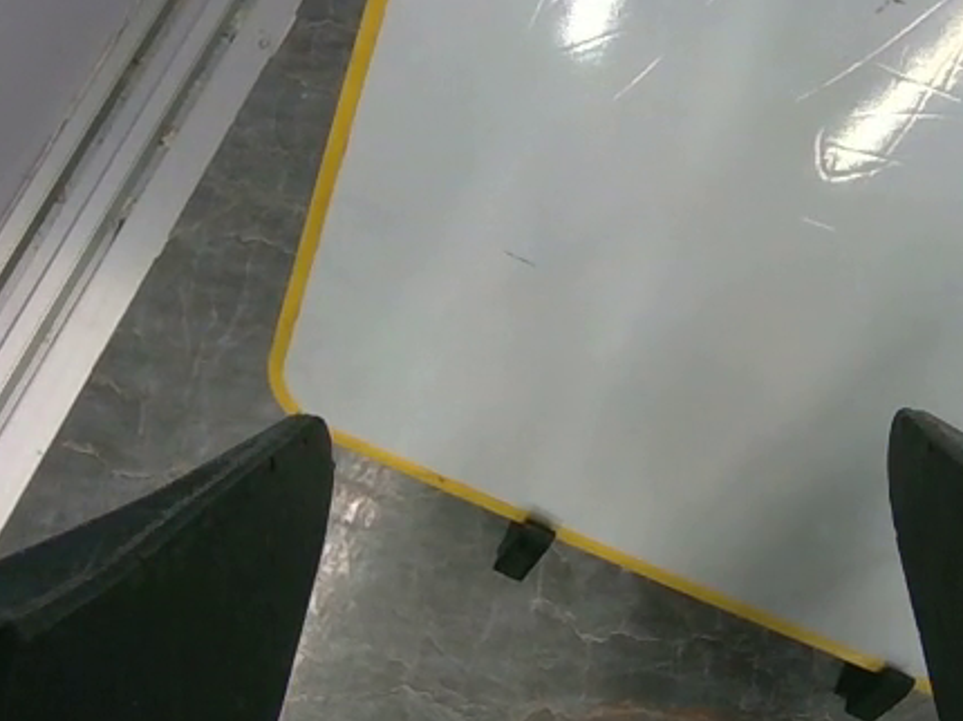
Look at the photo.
Right now, the whiteboard at (x=829, y=135) is 16.8 centimeters from the gripper tips.
